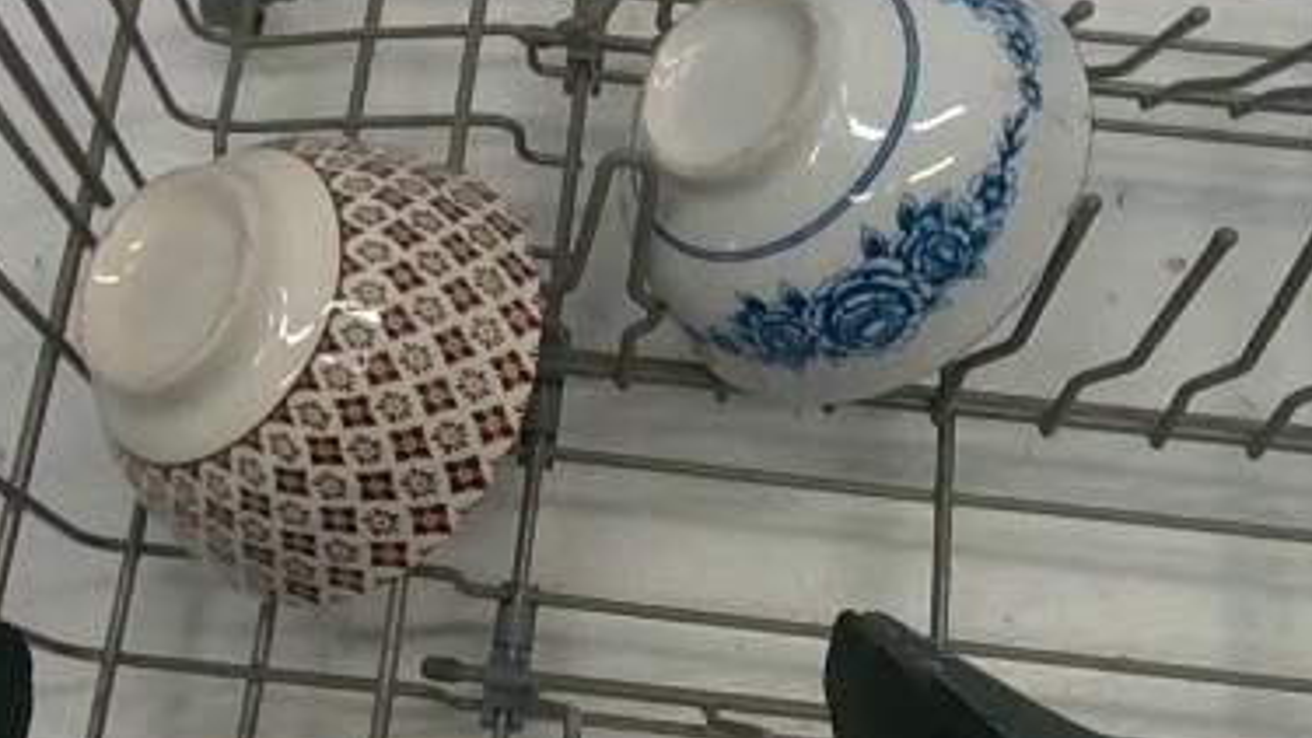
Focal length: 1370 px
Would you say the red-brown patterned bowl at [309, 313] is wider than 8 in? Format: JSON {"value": false}
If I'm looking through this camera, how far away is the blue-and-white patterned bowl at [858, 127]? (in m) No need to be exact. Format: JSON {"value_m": 0.29}
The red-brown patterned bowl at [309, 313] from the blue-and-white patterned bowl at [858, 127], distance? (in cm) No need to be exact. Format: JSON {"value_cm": 12}
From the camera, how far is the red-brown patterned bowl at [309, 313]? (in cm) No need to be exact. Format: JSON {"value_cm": 27}
